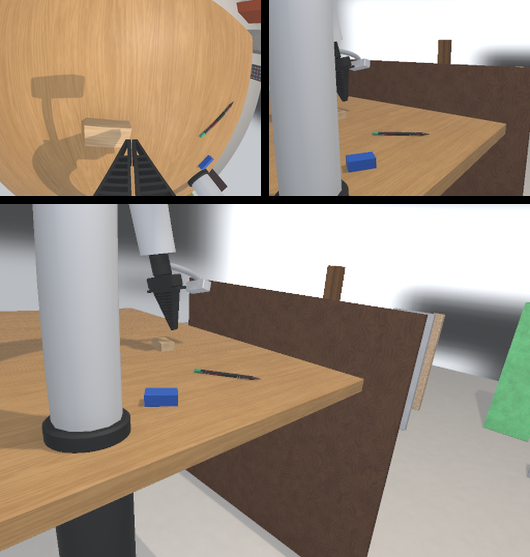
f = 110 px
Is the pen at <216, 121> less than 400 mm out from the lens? yes
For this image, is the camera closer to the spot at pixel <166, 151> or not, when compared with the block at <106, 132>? no
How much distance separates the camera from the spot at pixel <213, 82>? The depth is 162 mm.
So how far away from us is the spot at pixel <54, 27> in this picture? The depth is 91 mm.
